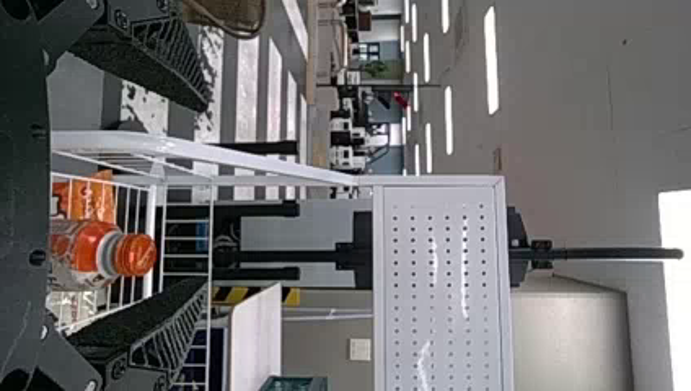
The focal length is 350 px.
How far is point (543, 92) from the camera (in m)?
2.95
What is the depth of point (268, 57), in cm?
406.7
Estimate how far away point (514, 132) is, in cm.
347.2
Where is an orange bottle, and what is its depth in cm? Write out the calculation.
Pixel: (96, 254)
Edge pixels: (102, 222), (102, 287)
Size in the image = 287 − 222 = 65 px
Real size ≈ 5.9 cm
Distance = focal length × real size / size in the image = 350 × 5.9 / 65 = 31.8 cm
